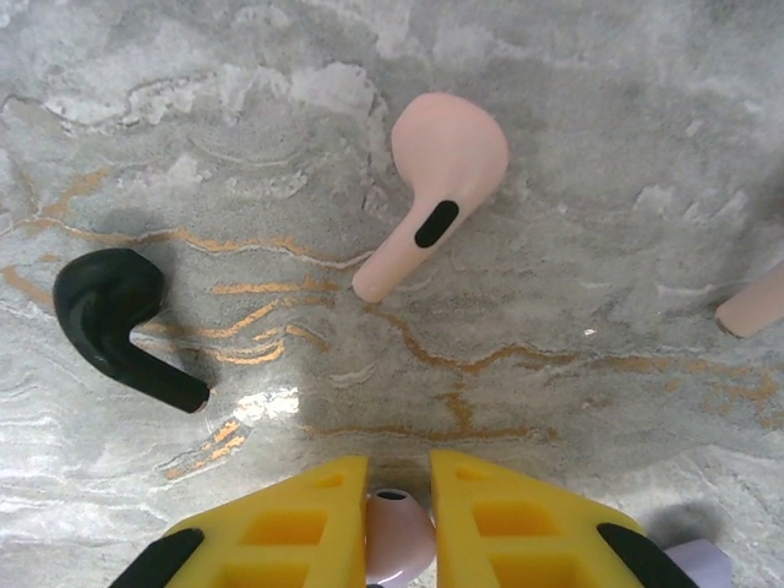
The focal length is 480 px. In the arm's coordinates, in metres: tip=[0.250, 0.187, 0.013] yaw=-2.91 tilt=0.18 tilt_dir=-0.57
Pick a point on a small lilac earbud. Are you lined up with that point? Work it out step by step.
Small lilac earbud: at (393, 538)
Spot straight below the gripper: (399, 475)
Error right in the picture ≈ 0.000 m
Error up in the picture ≈ -0.007 m
Picture right, in the arm's axes = (cos(yaw), sin(yaw)) = (cos(-2.91), sin(-2.91)) = (-0.973, -0.230)
Picture up, in the arm's axes = (-sin(yaw), cos(yaw)) = (0.230, -0.973)
Move = error right × picture right + error up × picture up = 0.000 × (-0.973, -0.230) + (-0.007) × (0.230, -0.973) = (-0.002, 0.007) m
New position = tip + move = (0.250, 0.187) + (-0.002, 0.007) = (0.248, 0.194) m
Distance to move = √((-0.002)² + 0.007²) = 0.007 m
Lined up (within 0.02 m)? 0.007 < 0.02, so yes
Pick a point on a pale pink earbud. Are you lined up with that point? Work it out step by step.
Pale pink earbud: at (444, 170)
Spot straight below the gripper: (399, 475)
Error right in the picture ≈ 0.008 m
Error up in the picture ≈ 0.060 m
Picture right, in the arm's axes = (cos(yaw), sin(yaw)) = (cos(-2.91), sin(-2.91)) = (-0.973, -0.230)
Picture up, in the arm's axes = (-sin(yaw), cos(yaw)) = (0.230, -0.973)
Move = error right × picture right + error up × picture up = 0.008 × (-0.973, -0.230) + 0.060 × (0.230, -0.973) = (0.006, -0.060) m
New position = tip + move = (0.250, 0.187) + (0.006, -0.060) = (0.256, 0.127) m
Distance to move = √(0.006² + (-0.060)²) = 0.060 m
Lined up (within 0.02 m)? 0.060 ≥ 0.02, so no
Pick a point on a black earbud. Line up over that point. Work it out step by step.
Black earbud: at (116, 322)
Spot straight below the gripper: (399, 475)
Error right in the picture ≈ -0.044 m
Error up in the picture ≈ 0.036 m
Picture right, in the arm's axes = (cos(yaw), sin(yaw)) = (cos(-2.91), sin(-2.91)) = (-0.973, -0.230)
Picture up, in the arm's axes = (-sin(yaw), cos(yaw)) = (0.230, -0.973)
Move = error right × picture right + error up × picture up = -0.044 × (-0.973, -0.230) + 0.036 × (0.230, -0.973) = (0.051, -0.025) m
New position = tip + move = (0.250, 0.187) + (0.051, -0.025) = (0.301, 0.162) m
Distance to move = √(0.051² + (-0.025)²) = 0.057 m
Lined up already (within 0.02 m)? 0.057 ≥ 0.02, so no
